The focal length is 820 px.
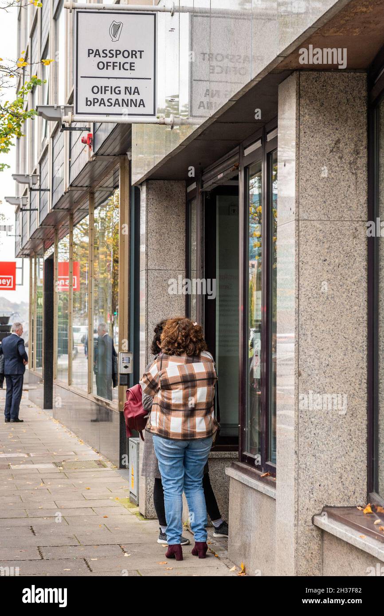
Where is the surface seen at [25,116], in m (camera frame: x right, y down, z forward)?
(-2.74, -3.16, 13.59)

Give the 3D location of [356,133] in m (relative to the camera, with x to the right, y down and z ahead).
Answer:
(0.95, -1.01, 4.75)

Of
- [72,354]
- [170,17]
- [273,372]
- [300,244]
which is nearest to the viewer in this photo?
[300,244]

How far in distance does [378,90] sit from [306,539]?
8.45 feet

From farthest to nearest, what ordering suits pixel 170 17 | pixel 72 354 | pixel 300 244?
1. pixel 72 354
2. pixel 170 17
3. pixel 300 244

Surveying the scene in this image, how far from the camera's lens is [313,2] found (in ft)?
13.2

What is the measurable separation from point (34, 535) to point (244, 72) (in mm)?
4653

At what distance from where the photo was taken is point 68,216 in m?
18.2

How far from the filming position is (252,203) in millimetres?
6512

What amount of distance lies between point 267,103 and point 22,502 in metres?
5.59

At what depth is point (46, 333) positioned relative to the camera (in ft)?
73.0

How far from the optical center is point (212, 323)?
8.12 meters

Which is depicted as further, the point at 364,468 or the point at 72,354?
the point at 72,354

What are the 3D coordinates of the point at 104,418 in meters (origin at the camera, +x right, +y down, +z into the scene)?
(-1.32, 1.68, 12.49)

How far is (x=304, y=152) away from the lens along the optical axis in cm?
475

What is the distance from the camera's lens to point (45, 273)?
74.7ft

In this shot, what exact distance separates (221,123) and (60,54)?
12.0 m

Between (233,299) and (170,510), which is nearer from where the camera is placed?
(170,510)

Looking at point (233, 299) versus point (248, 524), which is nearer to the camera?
point (248, 524)

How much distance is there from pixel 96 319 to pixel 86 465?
3169 millimetres

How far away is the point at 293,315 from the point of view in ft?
15.5

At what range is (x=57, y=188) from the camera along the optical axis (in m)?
16.7

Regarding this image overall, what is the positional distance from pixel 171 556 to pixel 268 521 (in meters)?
1.37
